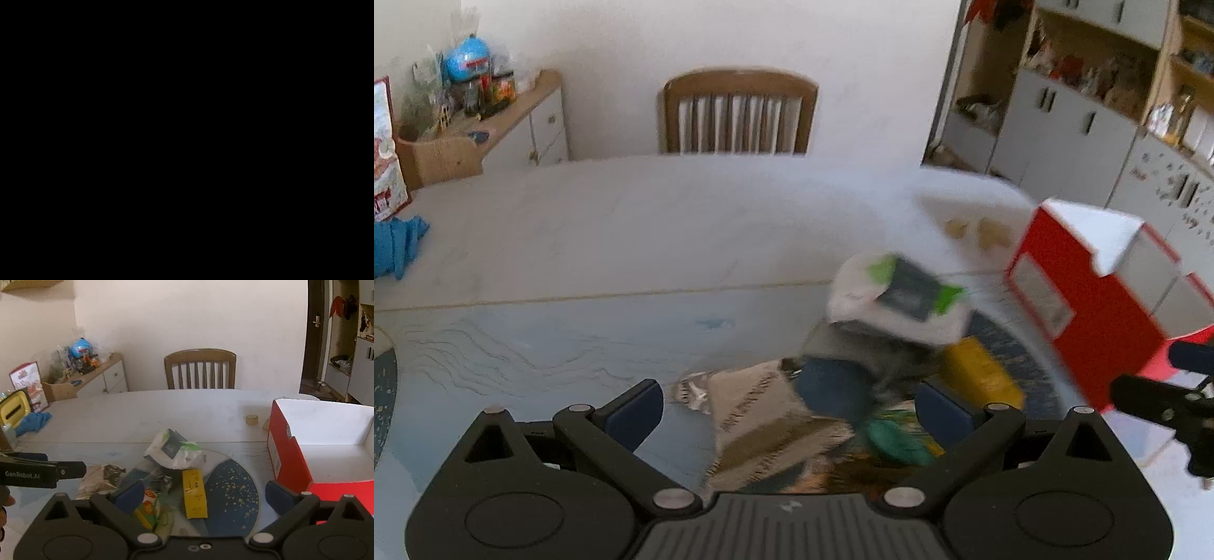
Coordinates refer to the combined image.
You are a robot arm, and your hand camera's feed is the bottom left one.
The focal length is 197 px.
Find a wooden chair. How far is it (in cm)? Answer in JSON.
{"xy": [200, 369], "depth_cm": 125.7}
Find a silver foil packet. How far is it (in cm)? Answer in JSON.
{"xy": [101, 477], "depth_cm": 28.7}
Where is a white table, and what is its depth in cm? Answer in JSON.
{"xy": [158, 412], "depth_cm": 55.0}
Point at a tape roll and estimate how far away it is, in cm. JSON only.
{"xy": [252, 420], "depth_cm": 47.7}
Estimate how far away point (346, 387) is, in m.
2.098
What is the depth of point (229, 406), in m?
0.562
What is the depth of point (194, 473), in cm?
31.5
